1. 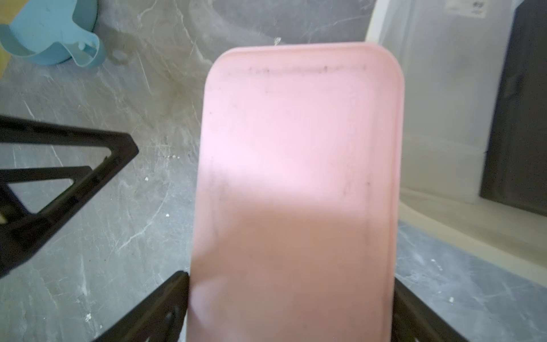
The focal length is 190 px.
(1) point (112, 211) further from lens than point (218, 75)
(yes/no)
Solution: Yes.
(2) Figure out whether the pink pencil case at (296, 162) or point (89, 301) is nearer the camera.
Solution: pink pencil case at (296, 162)
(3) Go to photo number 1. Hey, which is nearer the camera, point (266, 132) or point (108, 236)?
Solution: point (266, 132)
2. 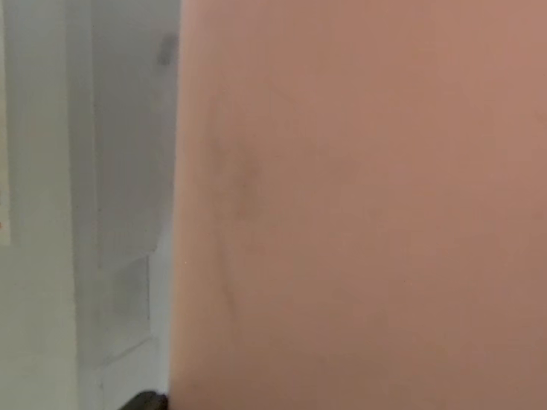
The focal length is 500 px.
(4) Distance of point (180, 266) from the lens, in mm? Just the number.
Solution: 101
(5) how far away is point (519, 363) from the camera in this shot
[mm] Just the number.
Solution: 77
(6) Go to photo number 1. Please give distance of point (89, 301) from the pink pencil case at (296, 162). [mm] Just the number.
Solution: 318
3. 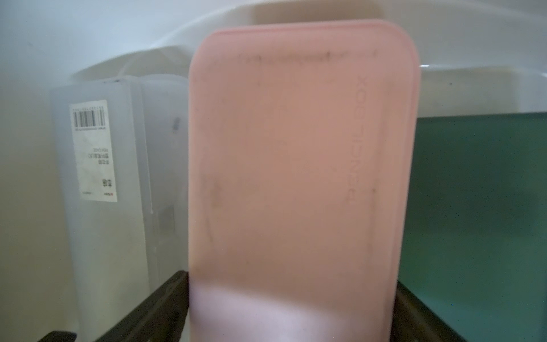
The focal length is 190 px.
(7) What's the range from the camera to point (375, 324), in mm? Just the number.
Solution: 77
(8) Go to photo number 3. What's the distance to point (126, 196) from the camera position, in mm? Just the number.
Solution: 119
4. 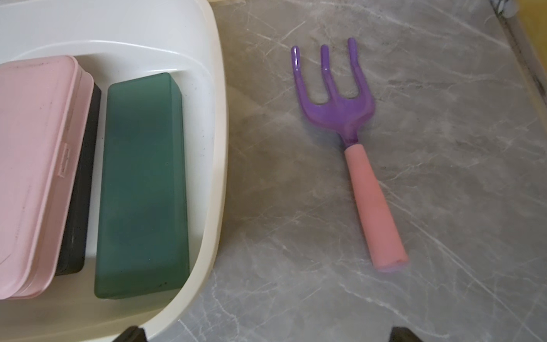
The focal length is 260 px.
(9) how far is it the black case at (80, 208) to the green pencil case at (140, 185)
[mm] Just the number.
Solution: 67
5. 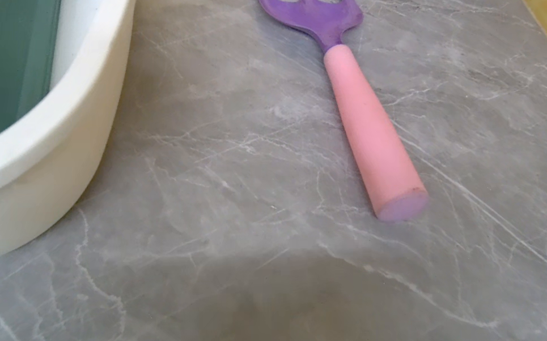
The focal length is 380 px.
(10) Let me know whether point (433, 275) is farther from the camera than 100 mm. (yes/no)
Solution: Yes.
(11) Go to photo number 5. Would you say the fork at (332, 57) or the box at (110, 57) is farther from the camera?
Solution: fork
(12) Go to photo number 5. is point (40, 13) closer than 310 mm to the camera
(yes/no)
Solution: Yes.
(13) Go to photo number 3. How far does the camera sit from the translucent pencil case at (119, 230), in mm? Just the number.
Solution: 124
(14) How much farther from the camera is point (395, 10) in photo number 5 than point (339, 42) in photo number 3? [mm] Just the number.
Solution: 224
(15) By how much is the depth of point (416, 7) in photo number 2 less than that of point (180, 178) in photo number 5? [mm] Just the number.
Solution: 117
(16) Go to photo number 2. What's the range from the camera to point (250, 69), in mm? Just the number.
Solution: 87
